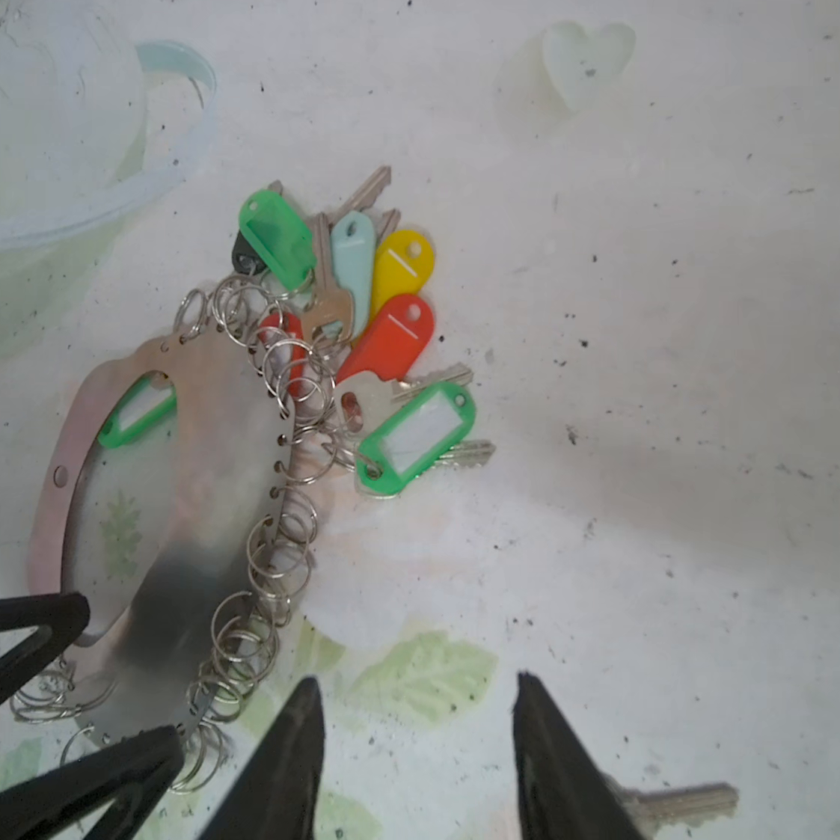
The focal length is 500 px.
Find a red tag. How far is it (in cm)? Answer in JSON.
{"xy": [404, 324], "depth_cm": 19.3}
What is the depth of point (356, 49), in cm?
21.4
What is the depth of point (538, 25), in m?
0.19
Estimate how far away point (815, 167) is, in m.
0.17
